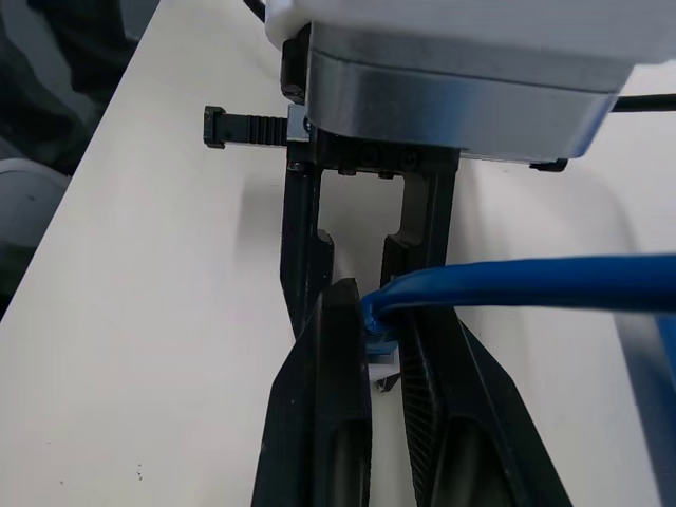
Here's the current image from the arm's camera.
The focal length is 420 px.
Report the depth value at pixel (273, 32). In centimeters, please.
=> It's 10.6 centimeters away.
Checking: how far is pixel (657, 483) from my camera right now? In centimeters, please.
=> About 13.6 centimeters from the camera.
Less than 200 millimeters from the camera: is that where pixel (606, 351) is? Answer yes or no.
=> Yes.
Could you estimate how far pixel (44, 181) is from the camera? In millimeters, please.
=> I'd estimate 296 millimeters.
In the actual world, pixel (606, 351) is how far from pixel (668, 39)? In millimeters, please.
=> Approximately 138 millimeters.
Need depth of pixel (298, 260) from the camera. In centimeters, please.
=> 12.0 centimeters.
